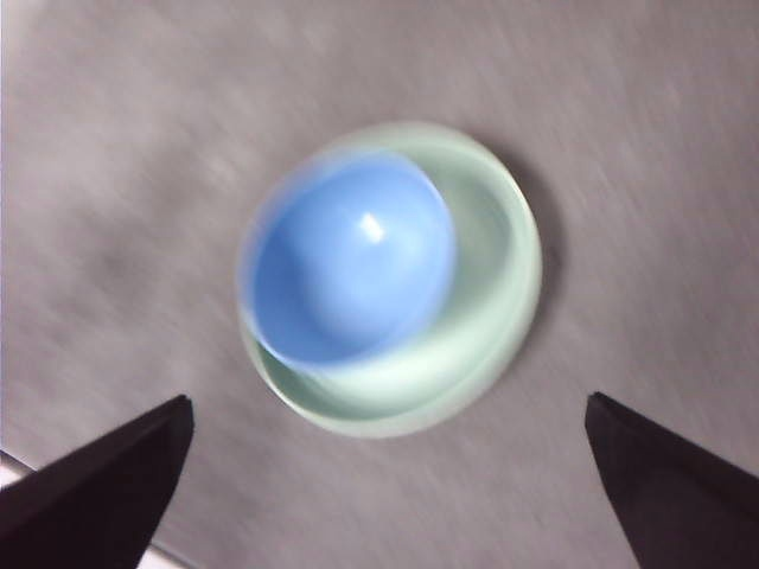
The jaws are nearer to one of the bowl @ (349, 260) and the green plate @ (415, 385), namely the green plate.
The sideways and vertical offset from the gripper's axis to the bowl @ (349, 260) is 2.8 cm to the left and 4.7 cm down.
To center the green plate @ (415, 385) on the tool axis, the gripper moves 1.6 cm to the right and 10.7 cm down.
